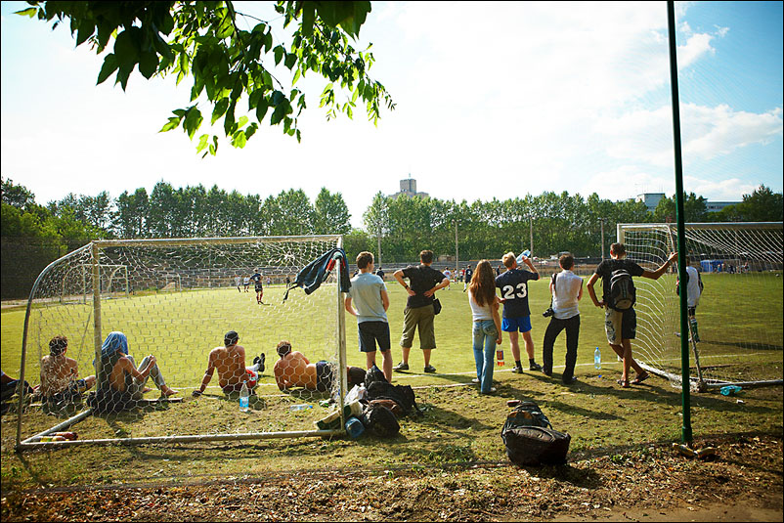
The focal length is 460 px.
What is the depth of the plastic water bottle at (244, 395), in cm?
585.2
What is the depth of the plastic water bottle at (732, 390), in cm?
562.5
